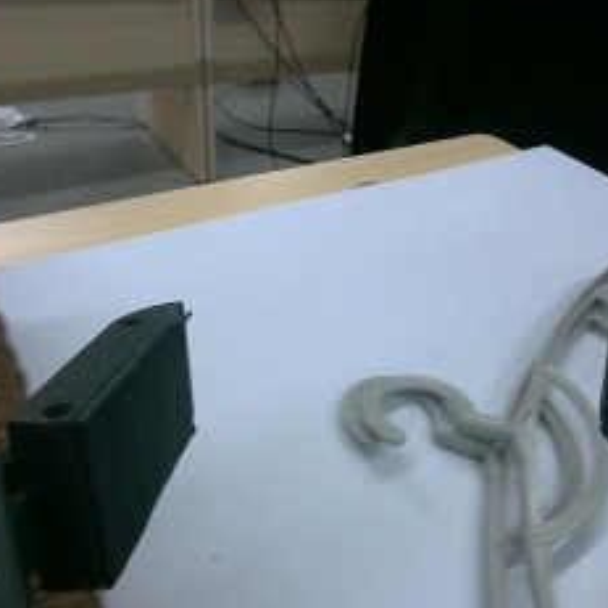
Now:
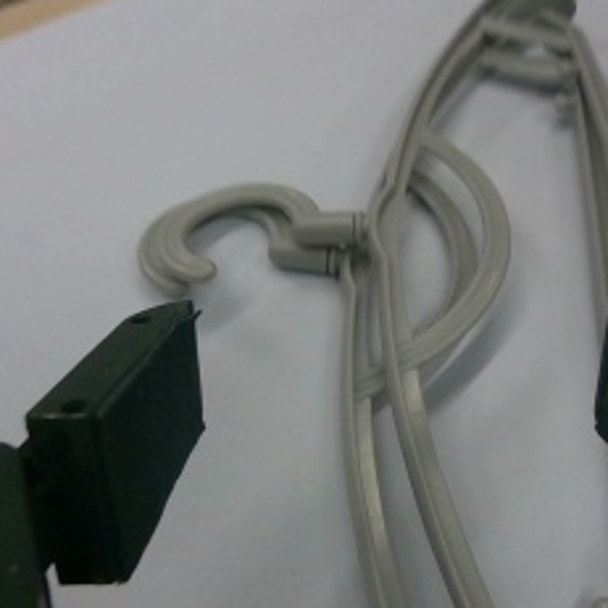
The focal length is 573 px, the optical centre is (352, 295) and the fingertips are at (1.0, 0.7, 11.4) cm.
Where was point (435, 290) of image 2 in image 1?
[552, 489]
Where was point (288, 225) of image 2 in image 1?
[446, 414]
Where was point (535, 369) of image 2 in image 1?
out of view
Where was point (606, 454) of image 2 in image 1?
out of view
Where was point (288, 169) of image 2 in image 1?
[449, 371]
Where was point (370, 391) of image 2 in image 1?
[505, 553]
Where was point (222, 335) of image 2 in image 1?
[394, 485]
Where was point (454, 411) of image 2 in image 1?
[562, 585]
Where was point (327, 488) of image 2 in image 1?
out of view
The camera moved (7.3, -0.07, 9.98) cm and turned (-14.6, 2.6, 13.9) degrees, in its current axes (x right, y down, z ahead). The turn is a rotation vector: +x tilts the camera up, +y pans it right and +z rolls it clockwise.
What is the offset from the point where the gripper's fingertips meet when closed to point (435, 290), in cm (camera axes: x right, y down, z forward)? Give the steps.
In image 1: (552, 489)
Lens distortion: small
With the camera's turn undone = (552, 489) rotated by (14.6, -2.6, -13.9) degrees = (537, 289)
Parallax in x = 537 − 435 = 102 px
Pixels from centre = 537 − 352 = 185 px
Depth = (focal length × move right − pixels from centre × move ahead) ÷ parallax = (573 × 7.3 − 185 × 9.98) ÷ 102 = (4182.9 − 1846.3) ÷ 102 = 2336.6 ÷ 102 = 22.9 cm
Right of the camera = (x − centre x) × depth ÷ focal length = (435 − 352) × 22.9 ÷ 573 = 3.3 cm
Down from the camera = (y − centre y) × depth ÷ focal length = (290 − 295) × 22.9 ÷ 573 = -0.2 cm
Offset = (right, down, depth) − fingertips = (3.3, -0.2, 22.9) − (1.0, 0.7, 11.4) = (2.3, -0.9, 11.5) cm
Between the fingers? no
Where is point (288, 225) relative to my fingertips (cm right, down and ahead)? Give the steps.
In image 1: (446, 414)
Lens distortion: small
With the camera's turn undone = (446, 414) rotated by (14.6, -2.6, -13.9) degrees = (426, 245)
Parallax in x = 426 − 288 = 138 px
Pixels from centre = 426 − 352 = 74 px
Depth = (focal length × move right − pixels from centre × move ahead) ÷ parallax = (573 × 7.3 − 74 × 9.98) ÷ 138 = (4182.9 − 738.52) ÷ 138 = 3444.38 ÷ 138 = 25.0 cm
Right of the camera = (x − centre x) × depth ÷ focal length = (288 − 352) × 25.0 ÷ 573 = -2.8 cm
Down from the camera = (y − centre y) × depth ÷ focal length = (225 − 295) × 25.0 ÷ 573 = -3.1 cm
Offset = (right, down, depth) − fingertips = (-2.8, -3.1, 25.0) − (1.0, 0.7, 11.4) = (-3.8, -3.8, 13.6) cm
Between the fingers? no
